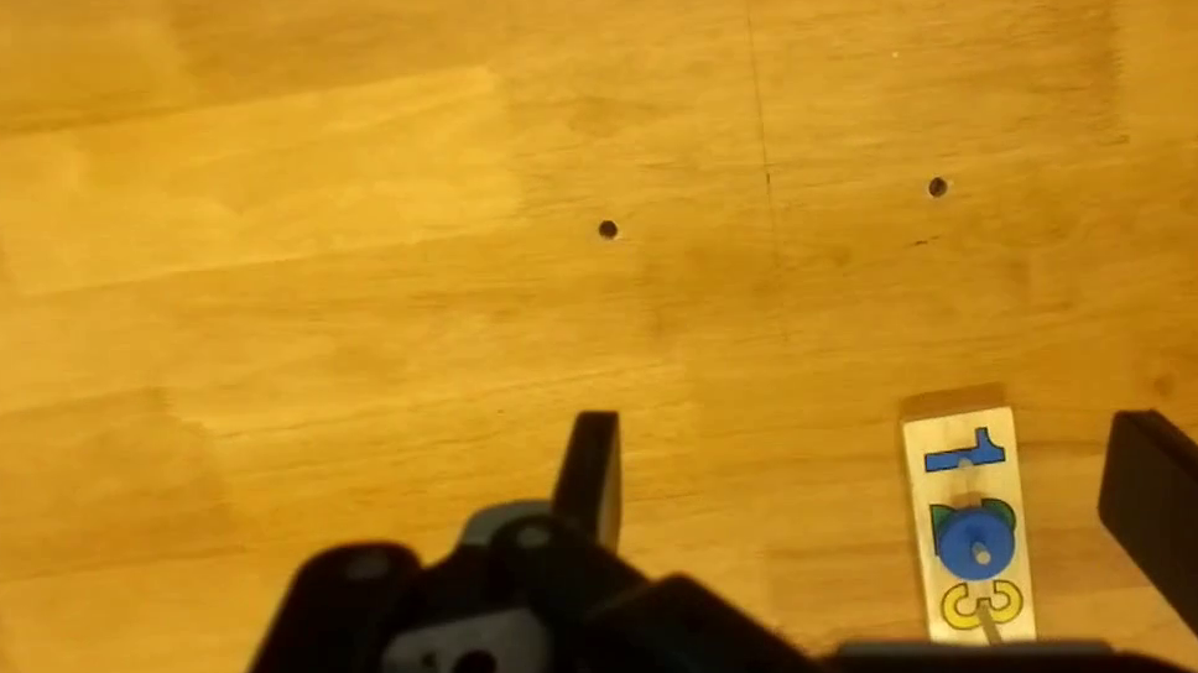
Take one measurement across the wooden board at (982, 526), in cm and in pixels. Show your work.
Actual span ~ 5.5 cm
Opposite edges: (915, 535), (1025, 521)
Apparent span = sqrt((1025 - 915)**2 + (535 - 521)**2) = 111 px
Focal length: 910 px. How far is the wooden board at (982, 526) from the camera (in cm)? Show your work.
Depth = focal length * actual span / apparent span = 910 * 5.5 / 111 = 45.1 cm
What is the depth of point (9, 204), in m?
0.466
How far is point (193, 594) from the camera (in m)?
0.512
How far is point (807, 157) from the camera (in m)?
0.440
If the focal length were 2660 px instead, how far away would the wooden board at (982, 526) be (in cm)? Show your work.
Depth = focal length * actual span / apparent span = 2660 * 5.5 / 111 = 131.8 cm
